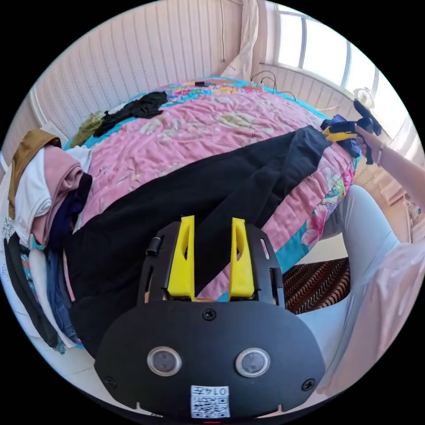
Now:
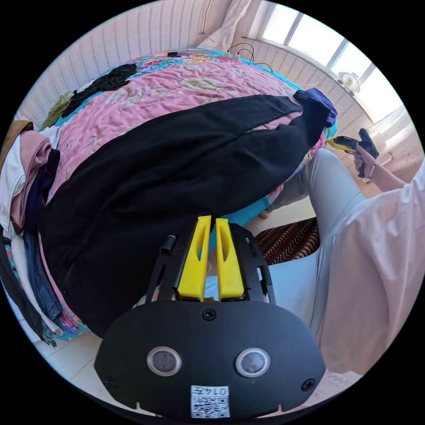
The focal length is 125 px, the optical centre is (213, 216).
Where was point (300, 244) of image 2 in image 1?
[331, 287]
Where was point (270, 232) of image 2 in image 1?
[300, 268]
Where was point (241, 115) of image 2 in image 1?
[282, 158]
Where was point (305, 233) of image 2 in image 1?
[336, 275]
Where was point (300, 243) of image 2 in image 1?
[331, 286]
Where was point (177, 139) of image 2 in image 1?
[224, 189]
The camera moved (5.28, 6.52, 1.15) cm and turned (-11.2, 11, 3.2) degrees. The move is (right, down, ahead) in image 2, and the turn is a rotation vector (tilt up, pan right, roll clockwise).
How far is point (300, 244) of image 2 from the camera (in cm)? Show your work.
In image 1: (331, 287)
Lens distortion: too large to triangulate
Estimated depth: about 38.9 cm
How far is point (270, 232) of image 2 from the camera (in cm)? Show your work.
In image 1: (300, 268)
Lens distortion: too large to triangulate
Estimated depth: about 73.8 cm
